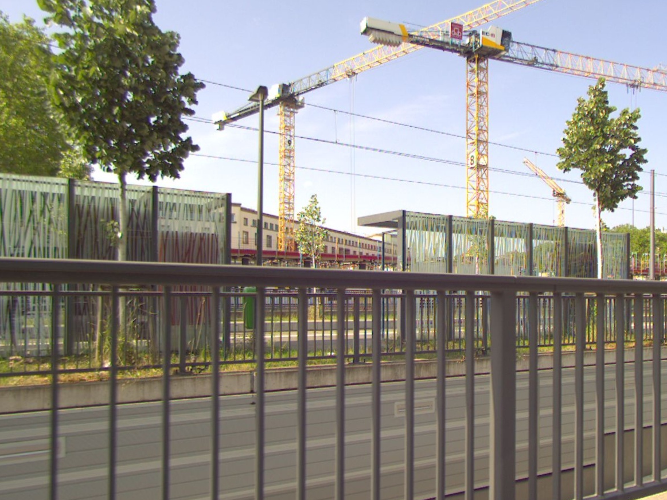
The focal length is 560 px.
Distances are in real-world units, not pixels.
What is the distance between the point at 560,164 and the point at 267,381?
877 cm

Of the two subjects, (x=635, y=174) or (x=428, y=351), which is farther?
(x=635, y=174)

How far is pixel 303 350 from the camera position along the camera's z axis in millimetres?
7808

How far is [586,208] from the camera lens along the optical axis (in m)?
12.6

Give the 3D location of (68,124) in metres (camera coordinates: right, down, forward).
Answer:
(-3.40, -1.54, 7.73)

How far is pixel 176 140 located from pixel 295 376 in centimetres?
391

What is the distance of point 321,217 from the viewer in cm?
2600

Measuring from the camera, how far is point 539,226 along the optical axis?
44.3 ft

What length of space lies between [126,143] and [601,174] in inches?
382

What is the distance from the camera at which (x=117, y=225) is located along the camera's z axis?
316 inches

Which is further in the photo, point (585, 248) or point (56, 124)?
point (585, 248)

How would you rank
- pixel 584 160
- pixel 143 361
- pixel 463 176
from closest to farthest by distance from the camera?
pixel 143 361, pixel 584 160, pixel 463 176

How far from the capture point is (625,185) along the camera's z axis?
1255 cm

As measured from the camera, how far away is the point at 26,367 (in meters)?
6.43

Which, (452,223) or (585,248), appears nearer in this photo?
(452,223)

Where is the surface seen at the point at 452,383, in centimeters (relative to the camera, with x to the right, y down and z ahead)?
(188, 202, 870)

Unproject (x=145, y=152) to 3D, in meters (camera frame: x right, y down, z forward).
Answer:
(-2.66, -1.33, 8.45)

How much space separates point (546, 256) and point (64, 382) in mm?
10740

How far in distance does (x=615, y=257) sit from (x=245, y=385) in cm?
1125

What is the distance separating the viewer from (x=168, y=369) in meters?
6.99

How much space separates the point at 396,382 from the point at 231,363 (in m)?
2.41

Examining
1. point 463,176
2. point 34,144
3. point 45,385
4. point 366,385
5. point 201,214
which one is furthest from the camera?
point 463,176

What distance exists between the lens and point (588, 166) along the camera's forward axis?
12.0 meters
